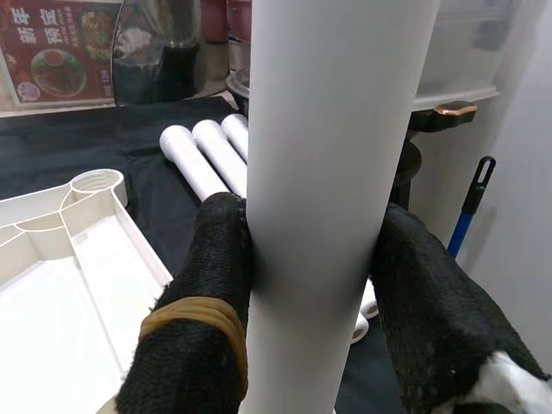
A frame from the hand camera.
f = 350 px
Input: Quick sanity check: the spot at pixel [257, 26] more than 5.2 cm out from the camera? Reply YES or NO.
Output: YES
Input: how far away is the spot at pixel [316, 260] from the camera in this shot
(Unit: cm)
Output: 7.7 cm
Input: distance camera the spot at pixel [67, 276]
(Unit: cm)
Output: 28.4 cm
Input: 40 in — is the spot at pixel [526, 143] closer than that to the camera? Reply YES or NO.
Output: YES
